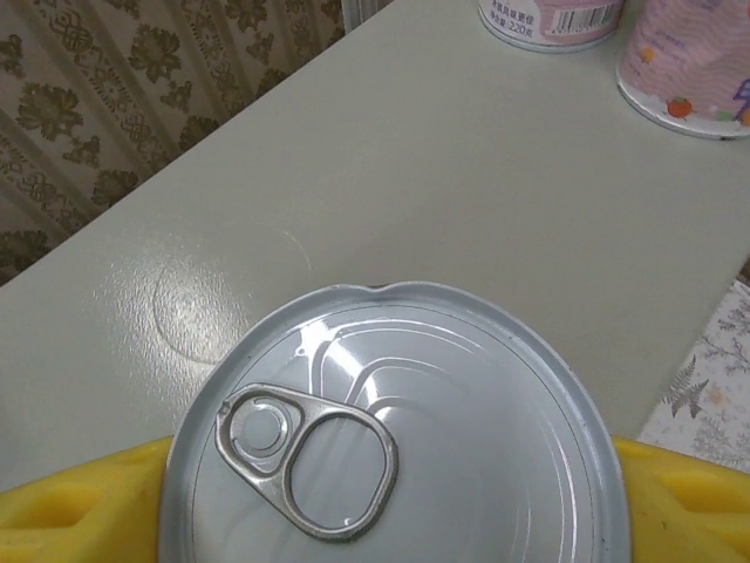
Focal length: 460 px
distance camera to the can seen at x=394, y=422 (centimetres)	8
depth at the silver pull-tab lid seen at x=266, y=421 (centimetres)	8
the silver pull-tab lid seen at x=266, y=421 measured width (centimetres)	2
